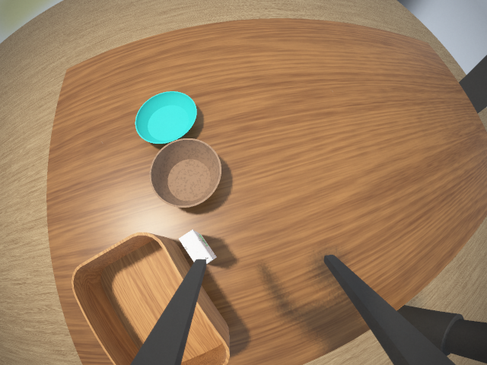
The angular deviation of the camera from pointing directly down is 18 degrees.
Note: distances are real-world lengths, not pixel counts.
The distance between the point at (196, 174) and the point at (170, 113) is 11 cm.
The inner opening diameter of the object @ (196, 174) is 8 cm.
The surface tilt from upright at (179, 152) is 24 degrees.
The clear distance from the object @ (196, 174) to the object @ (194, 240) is 3 cm.
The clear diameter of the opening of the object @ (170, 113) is 9 cm.
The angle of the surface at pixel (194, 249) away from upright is 90 degrees.
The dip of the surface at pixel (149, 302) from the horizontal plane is 0 degrees.
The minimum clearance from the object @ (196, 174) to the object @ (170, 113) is 1 cm.
